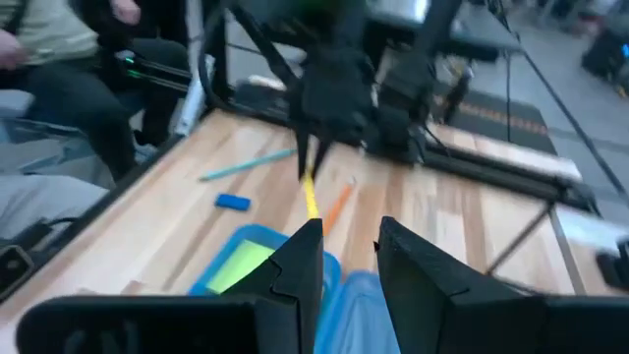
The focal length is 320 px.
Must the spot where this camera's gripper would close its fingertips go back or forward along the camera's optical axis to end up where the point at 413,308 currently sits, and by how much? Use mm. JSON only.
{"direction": "back", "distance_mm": 37}

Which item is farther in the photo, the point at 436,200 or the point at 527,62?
the point at 527,62

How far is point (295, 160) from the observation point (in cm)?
58.7

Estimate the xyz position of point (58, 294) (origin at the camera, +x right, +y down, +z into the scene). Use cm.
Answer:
(-28.0, 12.5, 33.8)

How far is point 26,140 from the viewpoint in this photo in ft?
3.834

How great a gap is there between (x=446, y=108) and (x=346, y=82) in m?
1.337

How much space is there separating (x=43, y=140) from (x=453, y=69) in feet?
5.546

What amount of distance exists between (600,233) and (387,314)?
24.2 cm

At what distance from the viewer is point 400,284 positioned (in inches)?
3.12

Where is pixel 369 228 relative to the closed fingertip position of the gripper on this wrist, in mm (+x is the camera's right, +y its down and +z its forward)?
(68, 59, 380)

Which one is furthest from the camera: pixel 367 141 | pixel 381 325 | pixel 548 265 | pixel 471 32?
pixel 471 32

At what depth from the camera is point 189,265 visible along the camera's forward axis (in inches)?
15.32

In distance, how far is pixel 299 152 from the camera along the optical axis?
37.0 cm

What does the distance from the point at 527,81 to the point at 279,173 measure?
12.866 feet

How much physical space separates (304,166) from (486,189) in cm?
42.0

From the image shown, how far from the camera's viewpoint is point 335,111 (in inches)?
13.00

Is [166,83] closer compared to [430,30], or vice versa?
[430,30]

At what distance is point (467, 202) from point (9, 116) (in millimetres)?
1003

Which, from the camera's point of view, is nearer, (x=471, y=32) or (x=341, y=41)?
(x=341, y=41)

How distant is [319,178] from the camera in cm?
56.0

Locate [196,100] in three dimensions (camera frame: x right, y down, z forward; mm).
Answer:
(-224, -142, 580)

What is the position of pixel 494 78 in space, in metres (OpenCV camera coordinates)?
(1.902, -1.077, 3.387)

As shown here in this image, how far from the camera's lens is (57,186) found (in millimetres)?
675

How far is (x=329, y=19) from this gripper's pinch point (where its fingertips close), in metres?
0.260

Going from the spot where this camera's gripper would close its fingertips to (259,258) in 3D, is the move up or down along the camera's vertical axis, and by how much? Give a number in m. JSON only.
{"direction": "down", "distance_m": 0.078}

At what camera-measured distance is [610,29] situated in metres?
3.581

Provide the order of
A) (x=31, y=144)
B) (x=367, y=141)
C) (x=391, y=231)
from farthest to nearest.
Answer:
(x=31, y=144) > (x=367, y=141) > (x=391, y=231)
